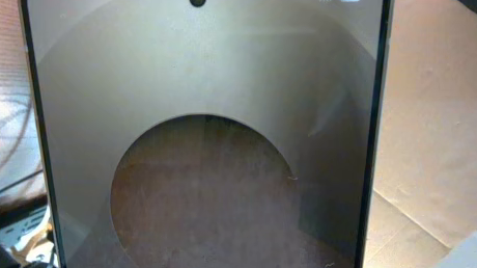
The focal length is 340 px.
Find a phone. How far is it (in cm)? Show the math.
Location: (208, 95)
Opposite edges: (47, 183), (371, 183)
Size in the image = 371 − 47 = 324 px
Real size ≈ 8.1 cm
Depth = focal length × real size ÷ size in the image = 340 × 8.1 ÷ 324 = 8.5 cm
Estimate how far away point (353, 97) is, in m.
0.08
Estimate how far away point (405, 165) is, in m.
0.79
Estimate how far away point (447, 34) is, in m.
0.70
